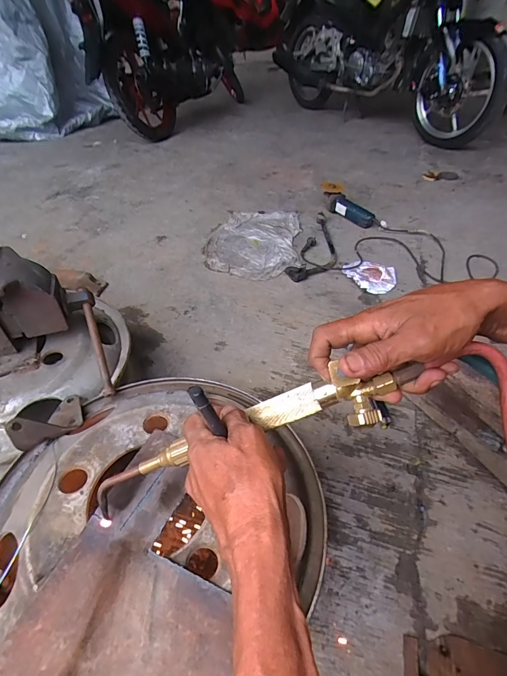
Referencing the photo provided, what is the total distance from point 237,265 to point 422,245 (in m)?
0.716

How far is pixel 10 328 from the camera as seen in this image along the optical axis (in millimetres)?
607

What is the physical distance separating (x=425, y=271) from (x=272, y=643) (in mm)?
1267

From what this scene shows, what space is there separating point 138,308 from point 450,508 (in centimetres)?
92.3

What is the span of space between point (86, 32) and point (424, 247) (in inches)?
92.72

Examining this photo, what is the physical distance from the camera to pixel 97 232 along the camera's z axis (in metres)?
1.477

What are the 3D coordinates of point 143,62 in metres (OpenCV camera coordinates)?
(-0.694, -1.735, 2.244)

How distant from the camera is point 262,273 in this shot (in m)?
1.221

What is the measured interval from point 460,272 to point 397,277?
0.273m

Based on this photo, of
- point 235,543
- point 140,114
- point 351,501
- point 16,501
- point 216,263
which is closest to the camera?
point 235,543

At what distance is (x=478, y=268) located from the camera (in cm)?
127.2

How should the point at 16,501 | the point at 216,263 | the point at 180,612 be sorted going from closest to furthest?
1. the point at 180,612
2. the point at 16,501
3. the point at 216,263

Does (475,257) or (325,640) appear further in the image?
(475,257)

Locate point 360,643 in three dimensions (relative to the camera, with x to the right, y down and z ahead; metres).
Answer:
(0.151, 0.429, 0.502)

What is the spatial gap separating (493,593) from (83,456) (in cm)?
64.1

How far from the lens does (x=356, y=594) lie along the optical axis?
545 mm

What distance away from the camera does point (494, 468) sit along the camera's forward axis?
666mm

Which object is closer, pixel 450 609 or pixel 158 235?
pixel 450 609

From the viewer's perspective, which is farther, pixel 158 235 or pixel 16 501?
pixel 158 235

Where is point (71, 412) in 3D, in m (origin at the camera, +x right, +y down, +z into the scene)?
(-0.290, 0.119, 0.568)

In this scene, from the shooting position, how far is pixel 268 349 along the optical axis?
943mm

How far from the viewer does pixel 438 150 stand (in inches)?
93.66

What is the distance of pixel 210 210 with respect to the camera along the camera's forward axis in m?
1.651
